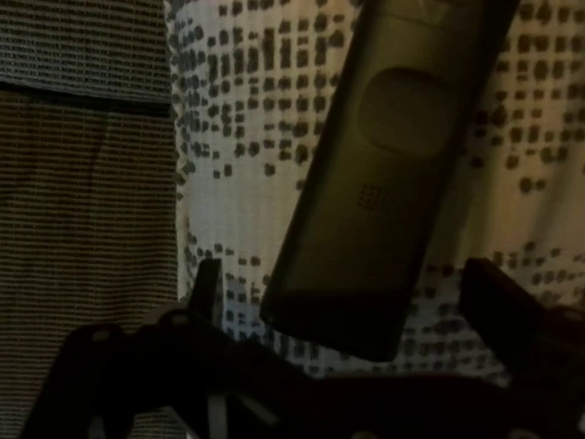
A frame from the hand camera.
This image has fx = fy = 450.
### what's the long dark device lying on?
it's lying on a pale fabric with a pattern of dark little blocks.

### What's nearer the camera in this picture, the point at (258, 243) or the remote at (386, 177)?
The remote at (386, 177)

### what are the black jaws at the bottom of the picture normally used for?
gripping and picking things up

### Estimate the real-world distance between the point at (308, 367) and the remote at (386, 177). A rough figure will do.
4 inches

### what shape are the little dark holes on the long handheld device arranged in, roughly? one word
square

### what's the real distance the point at (74, 21) to the point at (57, 264)
A rough figure will do.
7 inches

